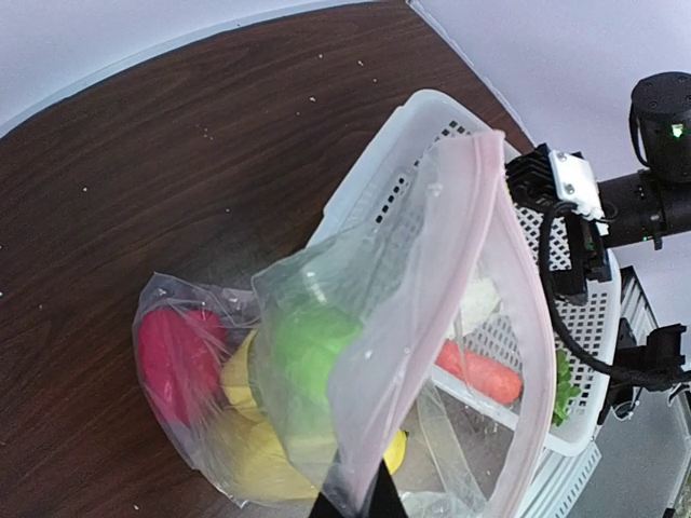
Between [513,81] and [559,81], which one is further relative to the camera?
[513,81]

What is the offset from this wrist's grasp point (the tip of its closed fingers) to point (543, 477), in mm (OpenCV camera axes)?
(250, 223, 292)

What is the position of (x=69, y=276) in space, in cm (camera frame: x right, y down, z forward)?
(-26.3, 0.6, 26.6)

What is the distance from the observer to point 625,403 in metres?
0.472

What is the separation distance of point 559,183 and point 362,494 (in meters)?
0.212

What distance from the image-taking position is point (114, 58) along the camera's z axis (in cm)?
33.5

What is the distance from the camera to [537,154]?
21.1 cm

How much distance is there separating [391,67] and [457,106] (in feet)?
0.630

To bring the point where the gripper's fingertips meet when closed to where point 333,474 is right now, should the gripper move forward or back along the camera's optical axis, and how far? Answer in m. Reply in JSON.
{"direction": "back", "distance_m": 0.020}

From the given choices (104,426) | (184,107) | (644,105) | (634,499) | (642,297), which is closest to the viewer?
(644,105)

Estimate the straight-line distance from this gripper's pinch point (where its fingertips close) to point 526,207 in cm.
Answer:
19.4

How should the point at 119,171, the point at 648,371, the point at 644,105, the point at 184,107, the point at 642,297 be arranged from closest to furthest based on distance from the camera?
the point at 644,105
the point at 119,171
the point at 184,107
the point at 648,371
the point at 642,297

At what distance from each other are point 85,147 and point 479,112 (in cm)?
54.7

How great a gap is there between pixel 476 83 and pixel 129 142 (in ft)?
1.753

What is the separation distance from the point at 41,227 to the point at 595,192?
0.480 meters

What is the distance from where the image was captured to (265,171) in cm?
36.4

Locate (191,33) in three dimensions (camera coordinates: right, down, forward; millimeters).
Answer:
(-217, -314, 381)

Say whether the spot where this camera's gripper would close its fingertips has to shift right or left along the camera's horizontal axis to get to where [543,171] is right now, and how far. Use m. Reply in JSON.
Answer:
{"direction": "right", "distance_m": 0.121}

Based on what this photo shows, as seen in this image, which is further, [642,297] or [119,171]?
[642,297]

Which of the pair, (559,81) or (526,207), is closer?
(526,207)

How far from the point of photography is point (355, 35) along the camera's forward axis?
1.551ft

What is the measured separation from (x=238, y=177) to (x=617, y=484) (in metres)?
0.734

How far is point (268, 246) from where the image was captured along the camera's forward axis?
34.4cm

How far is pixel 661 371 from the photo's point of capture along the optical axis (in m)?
0.369

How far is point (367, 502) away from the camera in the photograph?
0.213 feet

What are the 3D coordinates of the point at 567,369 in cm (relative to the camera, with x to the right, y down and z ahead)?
(24.6, 11.5, 36.1)

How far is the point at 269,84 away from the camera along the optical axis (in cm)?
39.5
